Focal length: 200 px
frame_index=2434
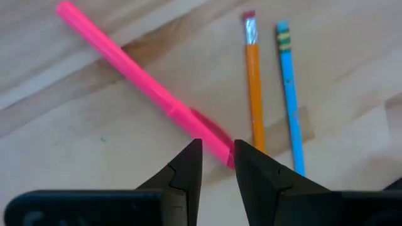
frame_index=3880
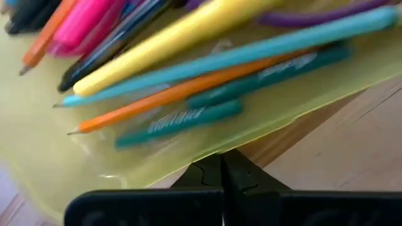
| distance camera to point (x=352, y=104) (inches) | 3.4 |
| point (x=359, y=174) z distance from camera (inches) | 3.4 |
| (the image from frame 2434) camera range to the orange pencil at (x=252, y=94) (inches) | 5.5 |
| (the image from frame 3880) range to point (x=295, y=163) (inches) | 3.7 |
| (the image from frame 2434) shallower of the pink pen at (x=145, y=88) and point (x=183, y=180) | point (x=183, y=180) |
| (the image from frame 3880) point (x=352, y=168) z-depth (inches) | 3.4 |
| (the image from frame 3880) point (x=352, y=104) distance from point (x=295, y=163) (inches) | 1.4 |
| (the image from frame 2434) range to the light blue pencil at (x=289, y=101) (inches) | 5.7 |
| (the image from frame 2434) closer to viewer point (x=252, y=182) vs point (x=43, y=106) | point (x=252, y=182) |
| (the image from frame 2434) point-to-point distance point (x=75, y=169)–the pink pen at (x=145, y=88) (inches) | 2.7 |
